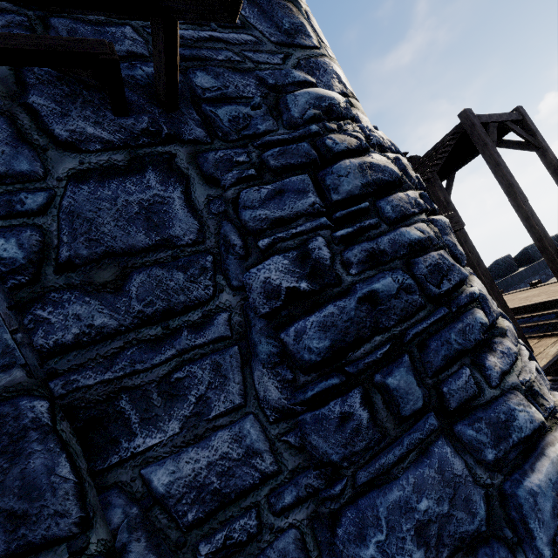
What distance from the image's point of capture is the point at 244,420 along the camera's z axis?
1614 millimetres

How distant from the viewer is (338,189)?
7.00 feet

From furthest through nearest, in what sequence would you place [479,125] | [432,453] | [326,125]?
1. [479,125]
2. [326,125]
3. [432,453]

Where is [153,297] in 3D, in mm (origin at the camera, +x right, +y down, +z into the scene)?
(-747, 112, 1665)

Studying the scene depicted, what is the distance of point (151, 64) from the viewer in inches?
86.4

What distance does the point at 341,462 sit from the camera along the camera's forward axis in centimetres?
159

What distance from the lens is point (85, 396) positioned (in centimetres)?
142

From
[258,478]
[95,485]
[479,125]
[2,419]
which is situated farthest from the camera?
[479,125]

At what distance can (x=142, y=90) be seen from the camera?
2.10 meters

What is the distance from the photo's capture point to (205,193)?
6.54ft

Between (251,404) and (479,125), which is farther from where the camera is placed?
(479,125)

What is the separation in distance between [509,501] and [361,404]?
3.48 ft

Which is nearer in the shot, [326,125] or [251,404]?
[251,404]

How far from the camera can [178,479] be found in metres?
1.43

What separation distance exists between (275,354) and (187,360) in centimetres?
54

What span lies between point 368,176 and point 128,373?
7.11 ft

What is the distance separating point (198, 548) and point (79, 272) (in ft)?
5.12

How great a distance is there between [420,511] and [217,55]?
363 cm

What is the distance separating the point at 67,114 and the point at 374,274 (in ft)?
7.67

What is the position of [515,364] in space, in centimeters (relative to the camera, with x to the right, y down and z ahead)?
(183, 66, 216)

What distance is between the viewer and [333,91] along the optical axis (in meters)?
2.82

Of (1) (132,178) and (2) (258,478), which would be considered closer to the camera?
(2) (258,478)

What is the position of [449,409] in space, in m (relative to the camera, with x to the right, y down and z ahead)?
(1.15, 0.88, 1.88)
